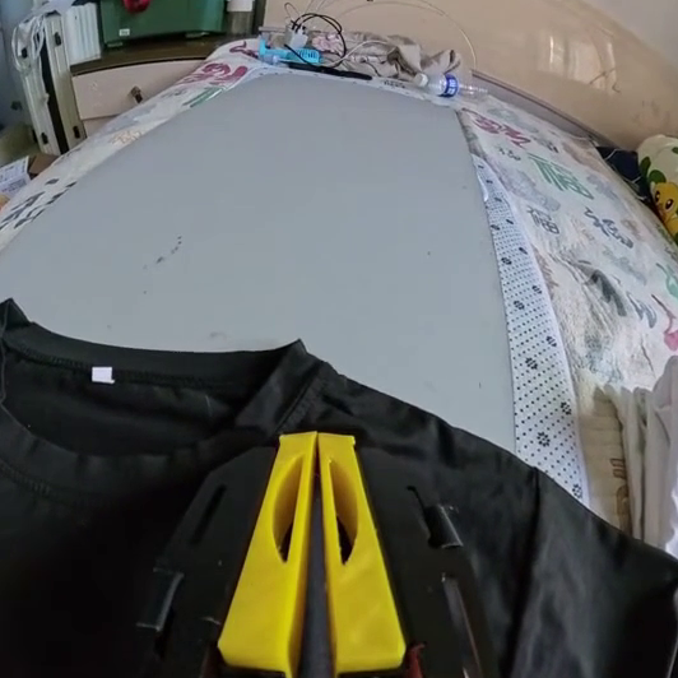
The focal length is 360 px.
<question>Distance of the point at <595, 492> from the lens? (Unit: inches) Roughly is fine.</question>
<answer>9 inches.</answer>
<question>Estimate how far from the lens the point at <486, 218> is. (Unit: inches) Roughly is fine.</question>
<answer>18 inches.</answer>
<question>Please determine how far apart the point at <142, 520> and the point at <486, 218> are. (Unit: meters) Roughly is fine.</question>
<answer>0.49 meters.</answer>
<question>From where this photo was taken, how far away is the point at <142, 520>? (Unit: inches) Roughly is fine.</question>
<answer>6 inches.</answer>
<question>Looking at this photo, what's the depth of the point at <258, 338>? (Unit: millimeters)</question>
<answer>249 millimeters.</answer>
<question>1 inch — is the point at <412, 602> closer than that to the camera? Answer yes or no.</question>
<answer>No.</answer>
